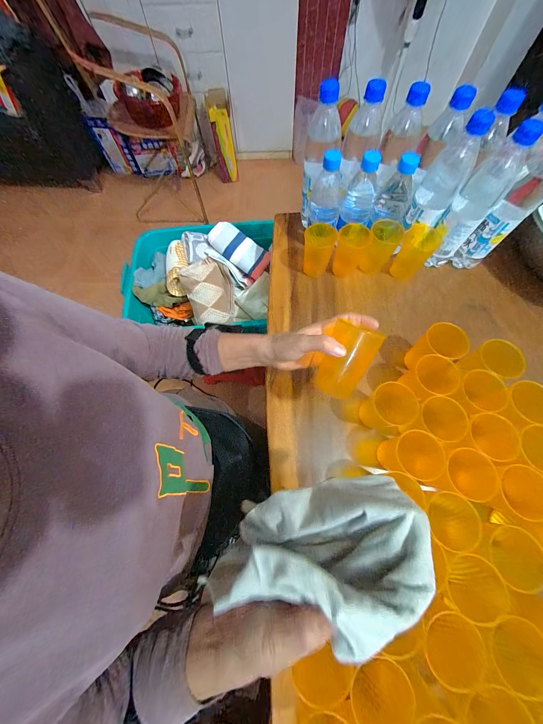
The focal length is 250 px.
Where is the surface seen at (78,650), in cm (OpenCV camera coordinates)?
(-14.2, 21.2, 18.2)

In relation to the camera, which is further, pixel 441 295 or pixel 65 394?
pixel 441 295

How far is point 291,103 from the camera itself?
6.778 feet

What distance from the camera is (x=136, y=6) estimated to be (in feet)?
4.030

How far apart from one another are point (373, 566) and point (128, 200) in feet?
7.304

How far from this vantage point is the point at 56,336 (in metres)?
0.217

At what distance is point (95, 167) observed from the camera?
1.854 metres

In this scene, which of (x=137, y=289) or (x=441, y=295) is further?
(x=137, y=289)

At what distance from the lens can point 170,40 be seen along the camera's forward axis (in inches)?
50.41

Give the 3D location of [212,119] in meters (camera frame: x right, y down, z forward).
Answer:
(-0.349, -1.440, 1.469)

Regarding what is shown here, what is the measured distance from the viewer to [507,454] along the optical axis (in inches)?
12.97

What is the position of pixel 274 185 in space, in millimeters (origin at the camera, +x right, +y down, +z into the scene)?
(20, -1402, 1958)

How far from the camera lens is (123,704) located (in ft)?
0.782

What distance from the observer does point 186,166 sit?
161.9cm

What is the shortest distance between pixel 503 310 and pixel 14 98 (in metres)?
2.530

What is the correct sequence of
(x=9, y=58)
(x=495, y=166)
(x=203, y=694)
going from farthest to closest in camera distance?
1. (x=9, y=58)
2. (x=495, y=166)
3. (x=203, y=694)

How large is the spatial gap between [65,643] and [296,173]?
2414 mm

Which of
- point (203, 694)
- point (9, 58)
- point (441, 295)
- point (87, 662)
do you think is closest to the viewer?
point (87, 662)

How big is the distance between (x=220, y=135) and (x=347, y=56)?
45.32 inches

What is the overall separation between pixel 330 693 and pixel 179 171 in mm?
2268

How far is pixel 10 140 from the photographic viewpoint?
5.480 ft

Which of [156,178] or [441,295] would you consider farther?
[156,178]

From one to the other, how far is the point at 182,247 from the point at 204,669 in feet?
2.742
